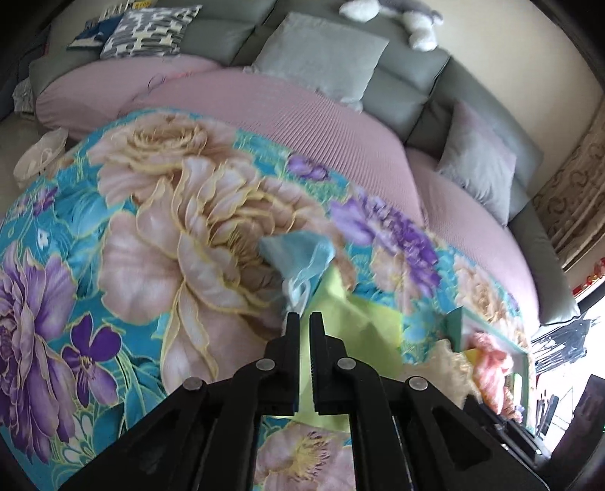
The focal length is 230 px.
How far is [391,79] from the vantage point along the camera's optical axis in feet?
2.130

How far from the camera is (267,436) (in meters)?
0.142

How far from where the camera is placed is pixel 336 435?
157 mm

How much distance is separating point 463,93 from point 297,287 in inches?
43.88

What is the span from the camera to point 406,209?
16.90 inches

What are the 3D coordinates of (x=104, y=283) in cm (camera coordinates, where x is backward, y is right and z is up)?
(-14.7, -17.0, -2.0)

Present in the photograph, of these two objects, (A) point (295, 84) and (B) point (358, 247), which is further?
(A) point (295, 84)

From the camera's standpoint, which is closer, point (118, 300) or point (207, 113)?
point (118, 300)

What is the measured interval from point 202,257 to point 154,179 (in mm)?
118

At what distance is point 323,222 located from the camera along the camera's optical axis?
28.2 cm

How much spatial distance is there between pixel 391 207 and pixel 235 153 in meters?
0.268

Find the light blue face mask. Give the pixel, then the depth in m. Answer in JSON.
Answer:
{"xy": [299, 257], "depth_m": 0.178}

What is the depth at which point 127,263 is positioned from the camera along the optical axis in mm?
164

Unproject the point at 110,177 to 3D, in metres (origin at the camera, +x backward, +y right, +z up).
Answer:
(-0.188, -0.221, 0.096)

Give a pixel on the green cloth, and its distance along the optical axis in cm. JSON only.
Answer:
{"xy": [351, 321], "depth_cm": 17.9}

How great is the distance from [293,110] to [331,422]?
561 millimetres

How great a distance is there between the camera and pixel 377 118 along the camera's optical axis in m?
0.730

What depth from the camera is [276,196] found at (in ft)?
0.895

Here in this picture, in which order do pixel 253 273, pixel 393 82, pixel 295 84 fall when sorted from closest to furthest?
pixel 253 273
pixel 295 84
pixel 393 82
